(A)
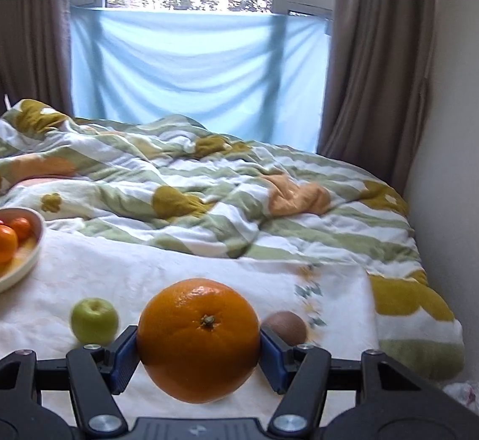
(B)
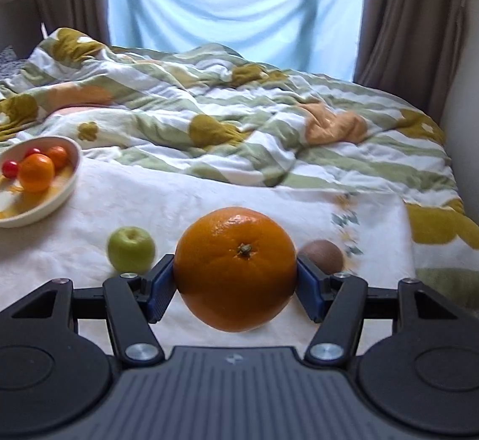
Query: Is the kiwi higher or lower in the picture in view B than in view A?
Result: Higher
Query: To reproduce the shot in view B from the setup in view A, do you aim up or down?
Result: Down
